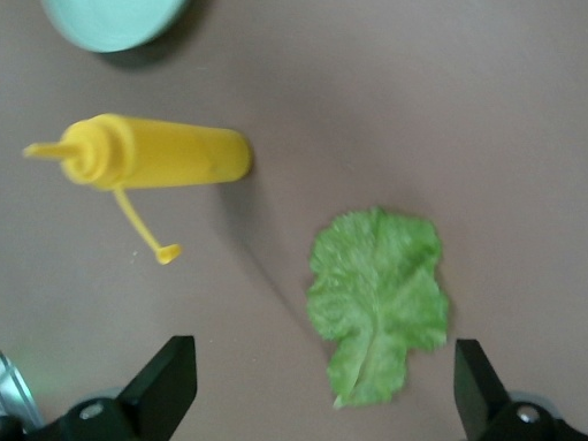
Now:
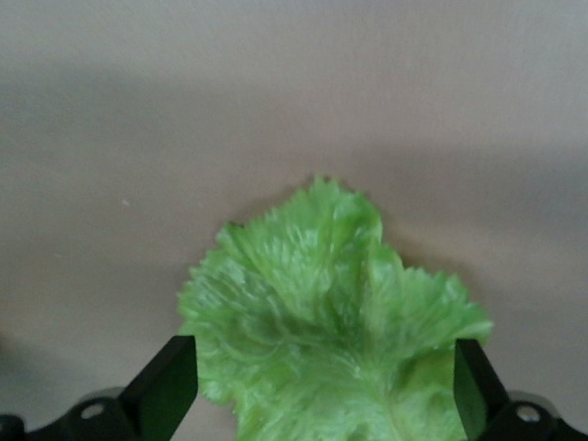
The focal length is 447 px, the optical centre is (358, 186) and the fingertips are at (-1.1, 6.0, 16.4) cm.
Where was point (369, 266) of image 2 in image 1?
[419, 269]
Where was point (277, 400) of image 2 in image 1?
[336, 290]
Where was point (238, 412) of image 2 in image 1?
[315, 282]
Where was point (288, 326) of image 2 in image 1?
[367, 265]
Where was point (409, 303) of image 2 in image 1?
[422, 294]
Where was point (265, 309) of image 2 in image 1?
[364, 251]
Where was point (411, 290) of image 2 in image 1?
[426, 291]
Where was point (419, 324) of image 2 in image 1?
[418, 307]
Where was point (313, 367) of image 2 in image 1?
[361, 290]
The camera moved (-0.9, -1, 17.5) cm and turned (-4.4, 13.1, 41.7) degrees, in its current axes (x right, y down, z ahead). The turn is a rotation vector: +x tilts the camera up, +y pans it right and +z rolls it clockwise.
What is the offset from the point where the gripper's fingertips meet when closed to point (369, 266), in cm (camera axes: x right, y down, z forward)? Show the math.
In image 1: (419, 269)
Lens distortion: small
With the camera's turn undone = (419, 269) rotated by (4.4, -13.1, -41.7) degrees = (352, 211)
Disparity in y = 211 - 266 = -55 px
Pixels from centre = 211 - 186 = 25 px
Depth = (focal length * move down - pixels from centre * move ahead) / disparity = (447 * (-1) - 25 * 17.5) / (-55) = (-447 - 437.5) / (-55) = -884.5 / (-55) = 16.1 cm
Right of the camera = (x - centre x) * depth / focal length = (369 - 358) * 16.1 / 447 = 0.4 cm
Down from the camera = (y - centre y) * depth / focal length = (266 - 186) * 16.1 / 447 = 2.9 cm
Offset = (right, down, depth) - fingertips = (0.4, 2.9, 16.1) - (-1.1, 6.0, 16.4) = (1.5, -3.1, -0.3) cm
Between the fingers? no
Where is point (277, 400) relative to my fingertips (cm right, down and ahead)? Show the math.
In image 1: (336, 290)
Lens distortion: small
With the camera's turn undone = (336, 290) rotated by (4.4, -13.1, -41.7) degrees = (305, 283)
Disparity in y = 283 - 400 = -117 px
Pixels from centre = 283 - 186 = 97 px
Depth = (focal length * move down - pixels from centre * move ahead) / disparity = (447 * (-1) - 97 * 17.5) / (-117) = (-447 - 1697.5) / (-117) = -2144.5 / (-117) = 18.3 cm
Right of the camera = (x - centre x) * depth / focal length = (277 - 358) * 18.3 / 447 = -3.3 cm
Down from the camera = (y - centre y) * depth / focal length = (400 - 186) * 18.3 / 447 = 8.8 cm
Offset = (right, down, depth) - fingertips = (-3.3, 8.8, 18.3) - (-1.1, 6.0, 16.4) = (-2.2, 2.8, 1.9) cm
Between the fingers? no
